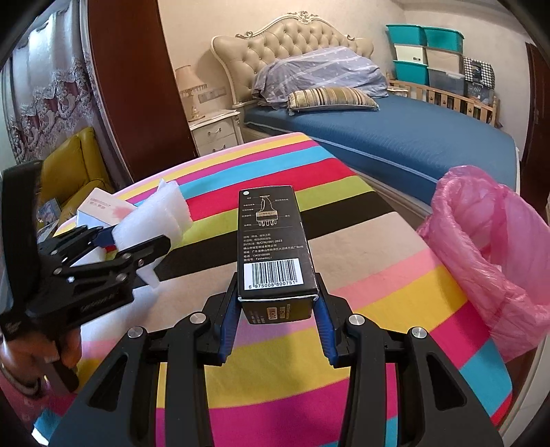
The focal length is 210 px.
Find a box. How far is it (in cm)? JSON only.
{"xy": [277, 284], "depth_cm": 9.3}
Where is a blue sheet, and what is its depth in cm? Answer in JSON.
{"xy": [405, 145], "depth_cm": 63.9}
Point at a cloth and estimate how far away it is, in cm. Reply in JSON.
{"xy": [333, 65], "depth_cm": 131.3}
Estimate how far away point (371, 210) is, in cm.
22.1
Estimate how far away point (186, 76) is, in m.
1.224
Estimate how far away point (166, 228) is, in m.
0.177
